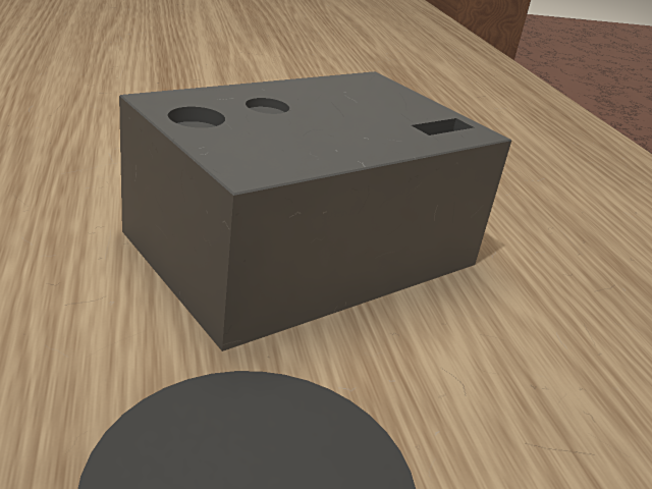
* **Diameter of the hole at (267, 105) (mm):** 17
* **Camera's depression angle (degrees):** 31
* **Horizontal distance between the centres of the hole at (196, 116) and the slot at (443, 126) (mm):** 94
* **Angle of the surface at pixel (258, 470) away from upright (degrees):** 90
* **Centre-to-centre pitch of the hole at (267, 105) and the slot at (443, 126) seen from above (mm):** 68
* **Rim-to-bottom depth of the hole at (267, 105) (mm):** 4
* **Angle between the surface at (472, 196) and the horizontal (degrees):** 90
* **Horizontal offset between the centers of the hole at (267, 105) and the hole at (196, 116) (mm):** 31
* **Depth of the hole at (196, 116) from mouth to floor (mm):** 6
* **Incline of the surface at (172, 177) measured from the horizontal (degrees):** 90
